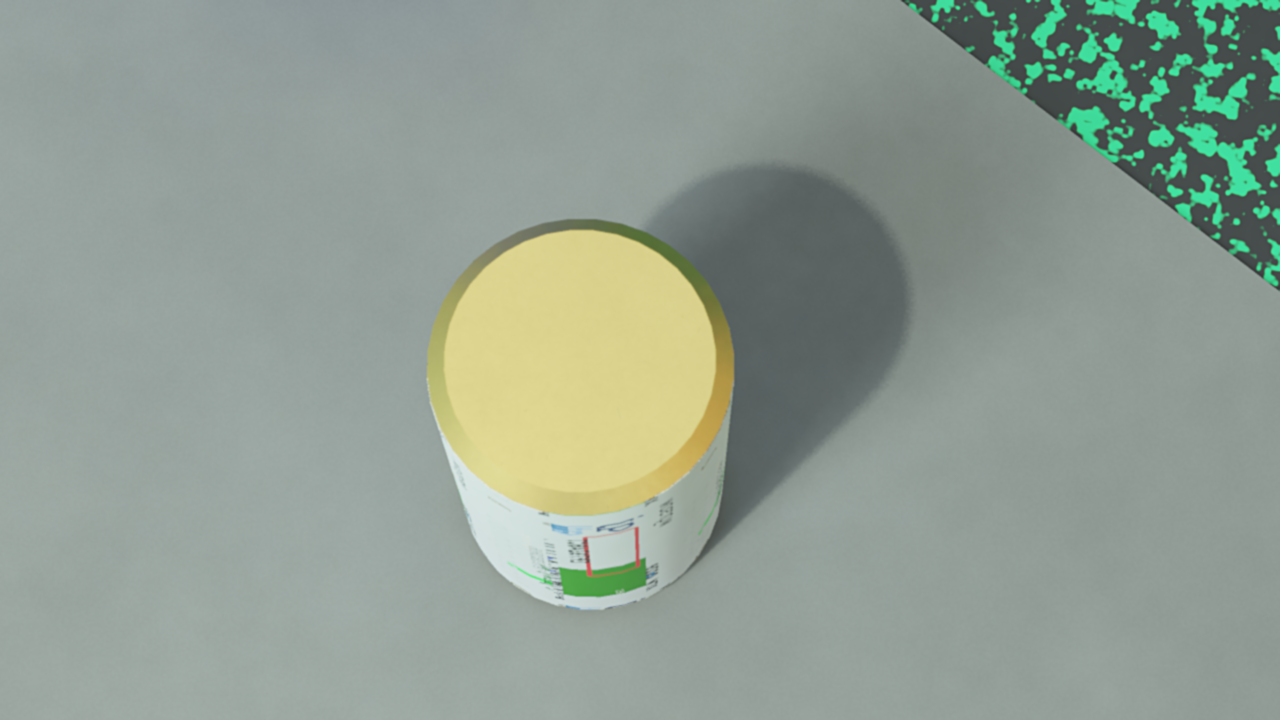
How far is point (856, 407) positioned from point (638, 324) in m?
0.135

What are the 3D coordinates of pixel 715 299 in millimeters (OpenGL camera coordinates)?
(16, 13, -589)

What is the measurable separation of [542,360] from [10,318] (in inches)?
7.65

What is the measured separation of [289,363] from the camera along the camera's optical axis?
2.324 ft

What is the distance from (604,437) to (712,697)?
0.130 meters

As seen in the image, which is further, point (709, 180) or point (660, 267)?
point (709, 180)

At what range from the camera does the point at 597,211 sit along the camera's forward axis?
28.30 inches

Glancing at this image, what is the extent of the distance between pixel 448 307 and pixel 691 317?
0.172 feet

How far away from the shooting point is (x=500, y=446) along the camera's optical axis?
57.7 cm

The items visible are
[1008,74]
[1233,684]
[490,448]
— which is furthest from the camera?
[1008,74]

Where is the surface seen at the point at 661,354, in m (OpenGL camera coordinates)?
(0.005, 0.001, -0.582)

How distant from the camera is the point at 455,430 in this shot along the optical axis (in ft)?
1.900

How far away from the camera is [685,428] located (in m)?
0.577

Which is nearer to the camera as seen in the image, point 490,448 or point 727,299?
point 490,448

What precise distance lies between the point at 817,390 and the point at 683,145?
0.076 metres

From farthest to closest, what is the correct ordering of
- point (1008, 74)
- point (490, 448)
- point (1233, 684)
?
1. point (1008, 74)
2. point (1233, 684)
3. point (490, 448)

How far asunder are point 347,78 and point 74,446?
12.2cm

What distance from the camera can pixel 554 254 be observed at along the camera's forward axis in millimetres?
588

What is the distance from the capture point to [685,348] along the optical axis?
22.92 inches

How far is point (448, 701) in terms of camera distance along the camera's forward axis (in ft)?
2.247

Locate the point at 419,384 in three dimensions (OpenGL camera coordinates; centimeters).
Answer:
(-5.7, -0.6, -70.7)

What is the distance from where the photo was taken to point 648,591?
67.9cm
